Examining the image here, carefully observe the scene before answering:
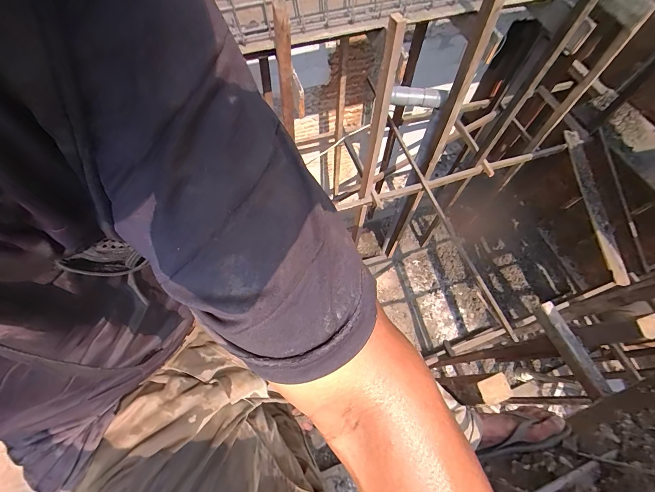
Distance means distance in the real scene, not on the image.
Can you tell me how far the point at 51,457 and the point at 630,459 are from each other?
91.7 centimetres

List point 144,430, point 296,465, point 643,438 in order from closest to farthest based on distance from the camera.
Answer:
point 144,430 → point 296,465 → point 643,438

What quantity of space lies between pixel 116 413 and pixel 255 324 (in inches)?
11.68

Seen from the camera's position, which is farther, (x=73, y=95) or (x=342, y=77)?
(x=342, y=77)

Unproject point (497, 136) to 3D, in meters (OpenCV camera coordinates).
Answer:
(1.246, -0.803, 2.235)

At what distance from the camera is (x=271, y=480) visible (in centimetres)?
34.9

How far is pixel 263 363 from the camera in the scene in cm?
13.9

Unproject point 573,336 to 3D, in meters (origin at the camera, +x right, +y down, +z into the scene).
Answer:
(0.713, 0.261, 0.885)

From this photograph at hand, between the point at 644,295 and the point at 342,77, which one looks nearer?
the point at 644,295

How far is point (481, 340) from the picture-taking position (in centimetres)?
209.6

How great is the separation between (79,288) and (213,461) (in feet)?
0.775

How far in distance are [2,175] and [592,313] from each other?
189.3 centimetres

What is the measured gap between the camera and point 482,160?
2378mm

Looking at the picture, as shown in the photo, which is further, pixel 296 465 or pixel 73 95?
pixel 296 465

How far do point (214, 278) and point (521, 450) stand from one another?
2.975ft

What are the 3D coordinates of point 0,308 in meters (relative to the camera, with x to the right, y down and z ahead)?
(-0.182, 0.035, 0.170)

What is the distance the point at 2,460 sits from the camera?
16.91 inches

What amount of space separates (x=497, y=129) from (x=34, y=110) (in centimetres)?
263.9

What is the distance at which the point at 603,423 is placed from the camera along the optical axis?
690mm

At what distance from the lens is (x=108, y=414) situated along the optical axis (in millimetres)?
309

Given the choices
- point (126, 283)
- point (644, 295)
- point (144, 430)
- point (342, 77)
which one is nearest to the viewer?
point (126, 283)

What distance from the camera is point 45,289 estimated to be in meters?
0.195

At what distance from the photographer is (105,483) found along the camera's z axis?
0.311 metres
